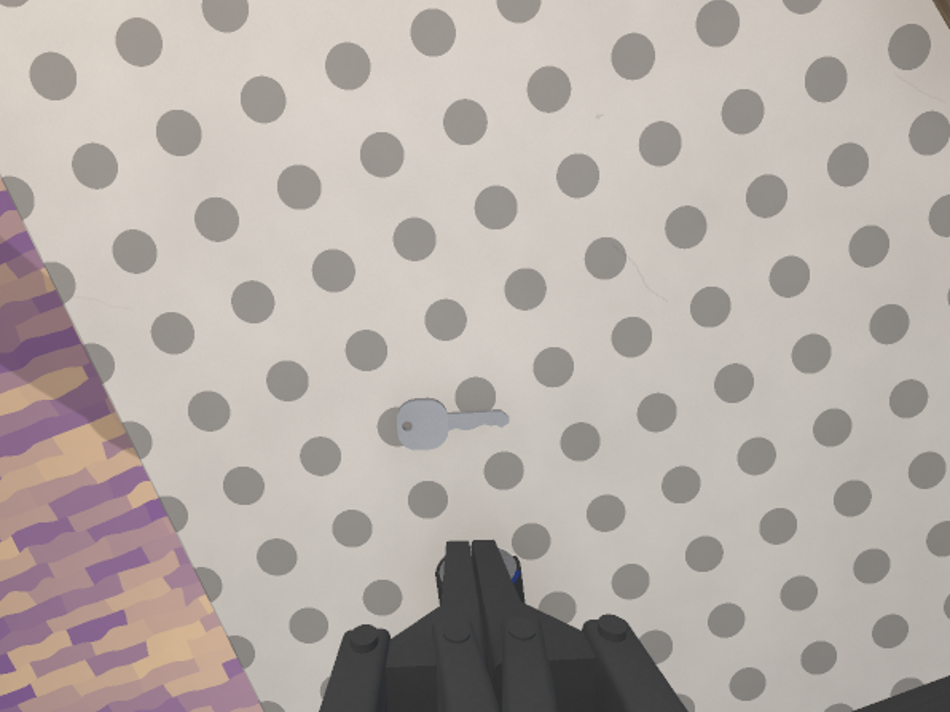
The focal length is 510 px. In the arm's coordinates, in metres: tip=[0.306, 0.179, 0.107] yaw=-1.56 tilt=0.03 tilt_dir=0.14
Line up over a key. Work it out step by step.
Key: pixel (439, 422)
Going straight down, the gripper lands at: (449, 446)
Error right in the picture ~ -0.004 m
Error up in the picture ~ 0.011 m
Picture right, in the arm's axes = (cos(yaw), sin(yaw)) = (cos(-1.56), sin(-1.56)) = (0.011, -1.000)
Picture up, in the arm's axes = (-sin(yaw), cos(yaw)) = (1.000, 0.011)
Move = error right * picture right + error up * picture up = -0.004 * (0.011, -1.000) + 0.011 * (1.000, 0.011) = (0.011, 0.004) m
New position = tip + move = (0.306, 0.179) + (0.011, 0.004) = (0.317, 0.183) m
Length of the move = sqrt(0.011**2 + 0.004**2) = 0.012 m
Lined up already (within 0.02 m)? 0.012 < 0.02, so yes
